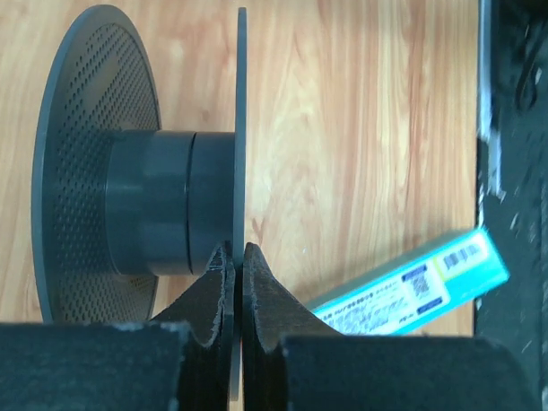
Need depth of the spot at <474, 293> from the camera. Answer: 32.0 centimetres
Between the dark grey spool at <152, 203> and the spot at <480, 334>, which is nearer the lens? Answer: the dark grey spool at <152, 203>
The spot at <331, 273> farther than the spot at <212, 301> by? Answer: 25.4 centimetres
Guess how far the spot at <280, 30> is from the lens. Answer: 36.6 centimetres
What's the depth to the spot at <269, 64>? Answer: 35.9 centimetres
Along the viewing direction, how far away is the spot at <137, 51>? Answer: 20.6 centimetres
